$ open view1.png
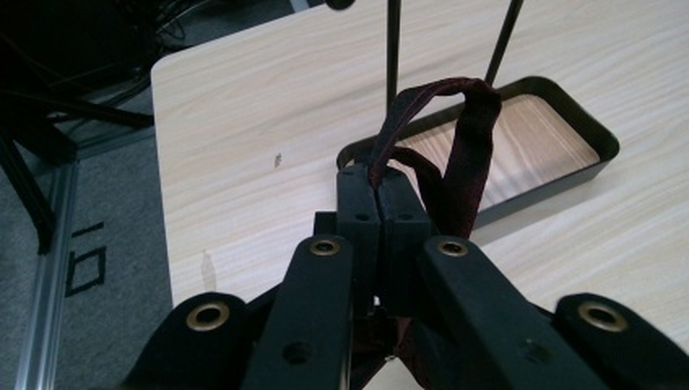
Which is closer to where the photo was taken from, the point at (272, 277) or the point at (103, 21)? the point at (272, 277)
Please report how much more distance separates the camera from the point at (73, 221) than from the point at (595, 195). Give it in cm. 81.5 centimeters
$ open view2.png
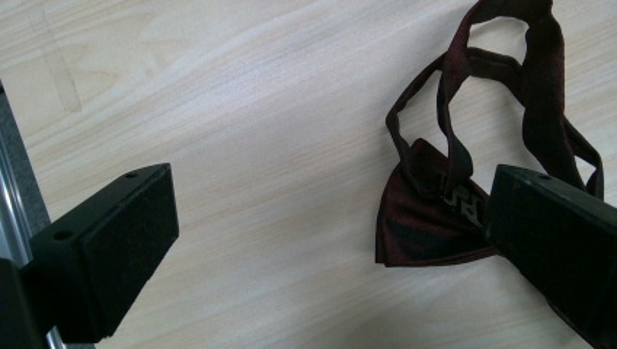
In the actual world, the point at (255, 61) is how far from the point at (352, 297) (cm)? 12.2 centimeters
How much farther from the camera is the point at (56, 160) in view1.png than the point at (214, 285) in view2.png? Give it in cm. 104.4 centimeters
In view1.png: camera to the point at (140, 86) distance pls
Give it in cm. 135.4 centimeters
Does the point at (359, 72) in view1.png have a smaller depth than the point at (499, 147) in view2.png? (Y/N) N
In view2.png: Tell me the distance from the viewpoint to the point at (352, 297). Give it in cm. 14.7 centimeters
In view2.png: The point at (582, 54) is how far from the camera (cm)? 14.4 centimeters
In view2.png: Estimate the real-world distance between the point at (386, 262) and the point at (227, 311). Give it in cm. 7.9 centimeters
